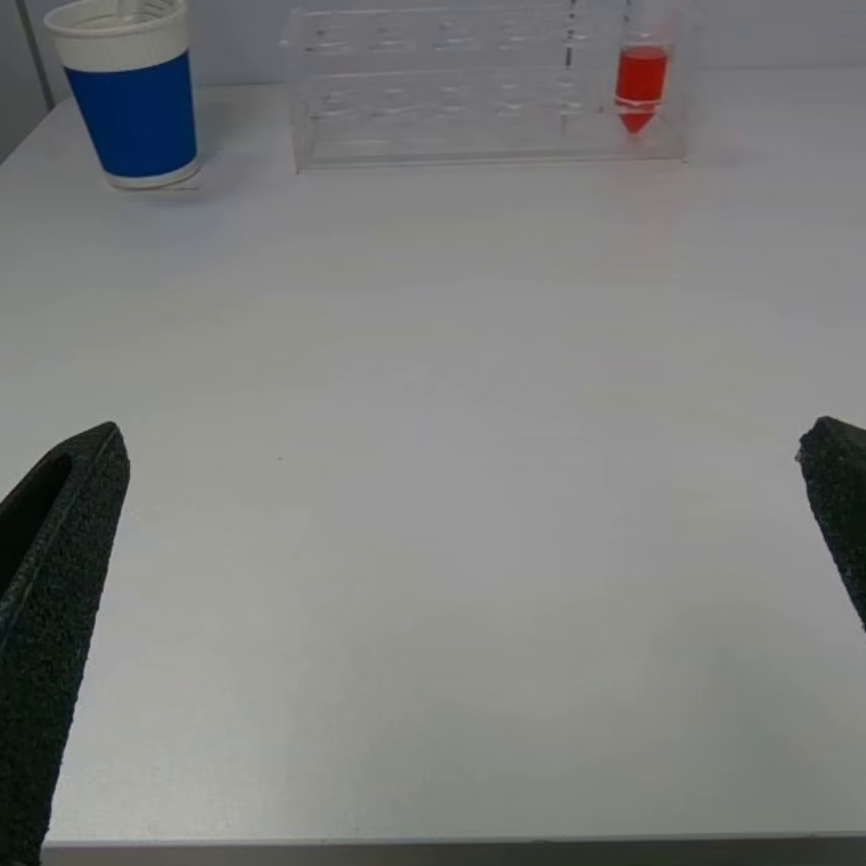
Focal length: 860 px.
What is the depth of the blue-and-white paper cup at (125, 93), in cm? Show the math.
Physical size ≈ 6.6 cm
Opposite edges: (75, 97), (191, 88)
Size in the image = √((191 - 75)² + (97 - 88)²) = 116 px
Distance = focal length · physical size / size in the image = 860 · 6.6 / 116 = 48.9 cm
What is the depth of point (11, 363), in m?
0.379
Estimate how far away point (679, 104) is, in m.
0.505
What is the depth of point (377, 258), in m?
0.434
